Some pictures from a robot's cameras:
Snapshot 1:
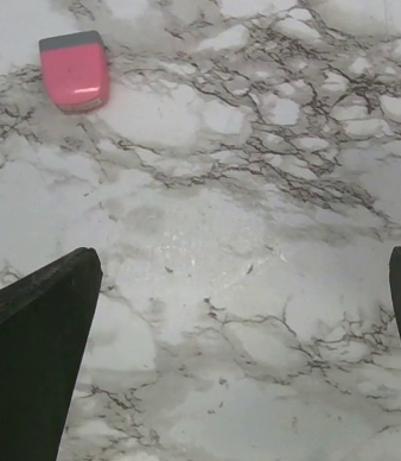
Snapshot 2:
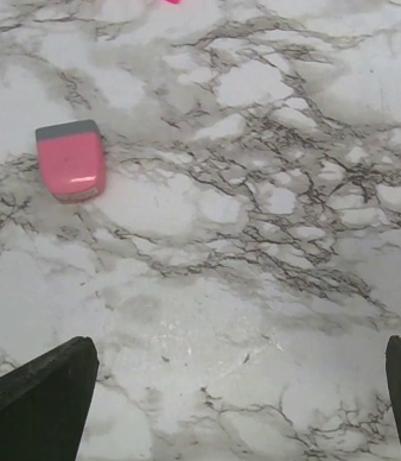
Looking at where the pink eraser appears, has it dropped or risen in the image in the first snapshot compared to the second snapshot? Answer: risen
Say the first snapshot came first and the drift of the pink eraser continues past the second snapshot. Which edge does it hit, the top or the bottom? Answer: the bottom
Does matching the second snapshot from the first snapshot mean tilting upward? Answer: yes
